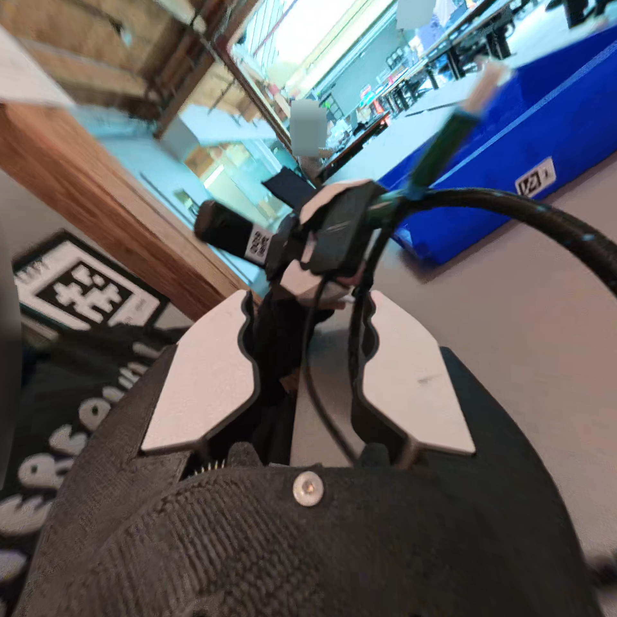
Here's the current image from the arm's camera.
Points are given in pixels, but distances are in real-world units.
Going straight from point (561, 131) to point (115, 67) covers 210.8 in.
In the real scene, point (233, 379) and point (79, 53) are separated by 194.3 in, point to point.
Point (458, 348) lies at roughly 9.8 in from the camera.
Point (233, 379) lies at roughly 3.0 in from the camera.
Of point (115, 67) and point (79, 53), nearest the camera position is point (79, 53).
Of point (561, 131) and point (395, 357), the one in front from the camera's view is point (395, 357).
The distance between the lens and point (196, 383) is 3.0 in.
